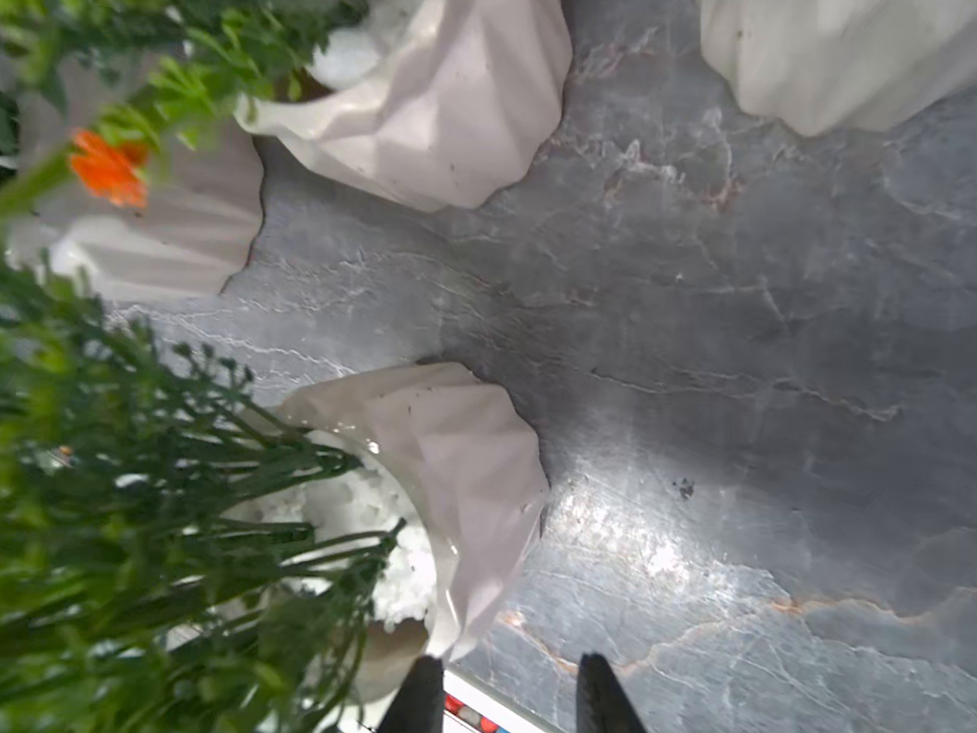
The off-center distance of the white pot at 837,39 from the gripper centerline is 6.8 cm right.
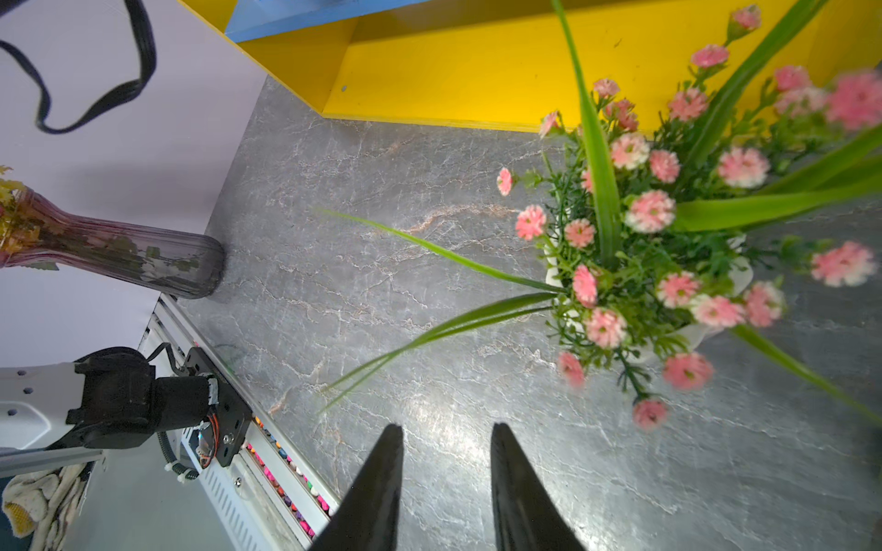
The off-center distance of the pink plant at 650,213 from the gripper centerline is 5.8 cm right.
